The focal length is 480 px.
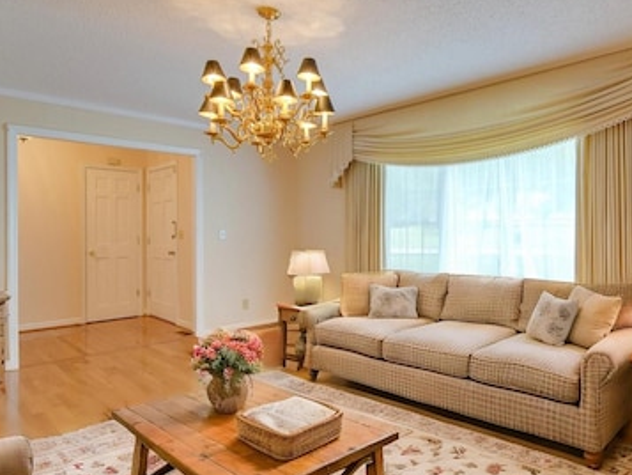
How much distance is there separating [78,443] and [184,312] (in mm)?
3233

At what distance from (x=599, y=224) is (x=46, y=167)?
6377 millimetres

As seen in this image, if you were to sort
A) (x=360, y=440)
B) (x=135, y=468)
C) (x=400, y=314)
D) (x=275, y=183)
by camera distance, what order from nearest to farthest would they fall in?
1. (x=360, y=440)
2. (x=135, y=468)
3. (x=400, y=314)
4. (x=275, y=183)

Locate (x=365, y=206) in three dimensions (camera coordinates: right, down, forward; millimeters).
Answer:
(588, -338, 5255)

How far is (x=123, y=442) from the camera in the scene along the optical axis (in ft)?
10.00

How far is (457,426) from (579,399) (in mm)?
815

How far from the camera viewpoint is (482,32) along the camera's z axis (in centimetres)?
293

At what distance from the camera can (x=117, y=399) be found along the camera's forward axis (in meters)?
3.80

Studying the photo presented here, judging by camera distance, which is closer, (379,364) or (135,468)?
(135,468)

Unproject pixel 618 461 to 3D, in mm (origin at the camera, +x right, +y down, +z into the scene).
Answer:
(1606, 1187, 2336)

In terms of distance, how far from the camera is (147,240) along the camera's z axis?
7.26m

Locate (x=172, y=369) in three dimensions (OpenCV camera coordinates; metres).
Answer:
(-1.18, 1.14, 4.50)

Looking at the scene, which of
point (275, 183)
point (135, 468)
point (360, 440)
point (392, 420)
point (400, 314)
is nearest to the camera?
point (360, 440)

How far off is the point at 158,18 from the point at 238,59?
73cm

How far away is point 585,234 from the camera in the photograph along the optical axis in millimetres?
3340

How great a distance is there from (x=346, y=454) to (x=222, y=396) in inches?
26.8

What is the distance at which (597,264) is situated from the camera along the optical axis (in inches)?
128

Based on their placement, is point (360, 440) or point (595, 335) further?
point (595, 335)

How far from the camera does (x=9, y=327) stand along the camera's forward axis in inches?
185

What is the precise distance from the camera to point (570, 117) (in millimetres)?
3331

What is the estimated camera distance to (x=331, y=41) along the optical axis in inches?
126

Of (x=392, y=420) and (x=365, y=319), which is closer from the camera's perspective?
(x=392, y=420)

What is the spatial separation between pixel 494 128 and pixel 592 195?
3.28 feet
